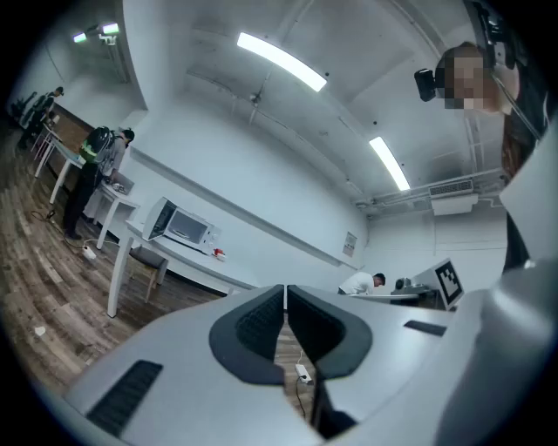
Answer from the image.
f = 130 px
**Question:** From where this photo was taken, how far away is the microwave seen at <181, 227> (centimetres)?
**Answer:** 91.0 centimetres

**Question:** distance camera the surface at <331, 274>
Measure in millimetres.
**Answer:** 2868 millimetres

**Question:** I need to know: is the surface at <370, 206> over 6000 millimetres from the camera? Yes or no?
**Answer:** no

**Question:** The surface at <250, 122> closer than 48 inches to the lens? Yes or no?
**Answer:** no

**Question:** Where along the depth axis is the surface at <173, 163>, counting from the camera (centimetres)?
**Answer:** 167.0 centimetres

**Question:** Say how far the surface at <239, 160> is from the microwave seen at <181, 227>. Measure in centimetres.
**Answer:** 164.1 centimetres

